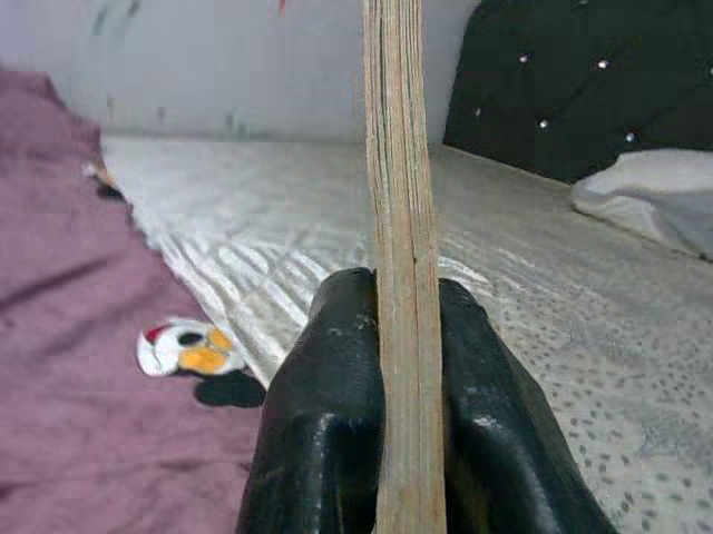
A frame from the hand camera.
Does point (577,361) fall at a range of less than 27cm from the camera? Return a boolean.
false
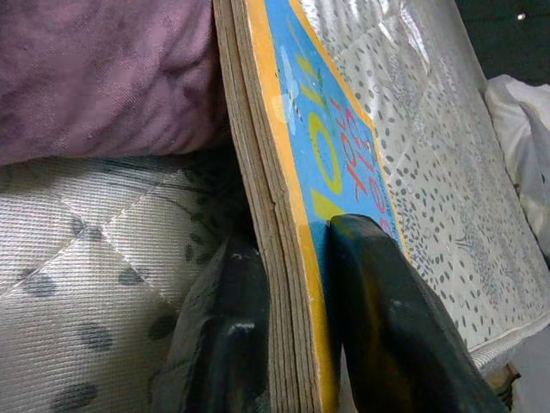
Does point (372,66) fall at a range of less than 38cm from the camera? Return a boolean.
true
